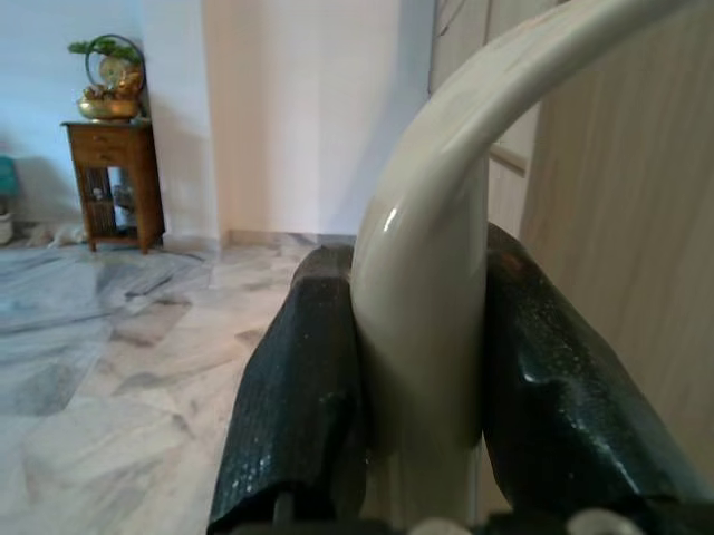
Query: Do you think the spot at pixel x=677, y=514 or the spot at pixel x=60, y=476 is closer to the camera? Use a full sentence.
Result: Comparing how far the spot at pixel x=677, y=514 and the spot at pixel x=60, y=476 are from the camera, the nearer is the spot at pixel x=677, y=514.
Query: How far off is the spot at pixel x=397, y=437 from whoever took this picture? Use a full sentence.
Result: Seen from the camera, the spot at pixel x=397, y=437 lies at a depth of 2.8 inches.
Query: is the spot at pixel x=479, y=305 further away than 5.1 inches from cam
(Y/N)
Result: N.
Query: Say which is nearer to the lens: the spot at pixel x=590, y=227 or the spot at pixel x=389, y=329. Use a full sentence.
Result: Of the spot at pixel x=590, y=227 and the spot at pixel x=389, y=329, nearest the camera position is the spot at pixel x=389, y=329.
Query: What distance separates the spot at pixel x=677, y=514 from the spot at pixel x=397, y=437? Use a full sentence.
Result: The Euclidean distance from the spot at pixel x=677, y=514 to the spot at pixel x=397, y=437 measures 1.6 inches.
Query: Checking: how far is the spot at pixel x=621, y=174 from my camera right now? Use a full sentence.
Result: In this image, the depth of the spot at pixel x=621, y=174 is roughly 19.9 inches.
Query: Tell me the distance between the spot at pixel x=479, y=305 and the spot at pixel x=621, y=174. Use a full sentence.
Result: The direct distance between the spot at pixel x=479, y=305 and the spot at pixel x=621, y=174 works out to 20.9 inches.
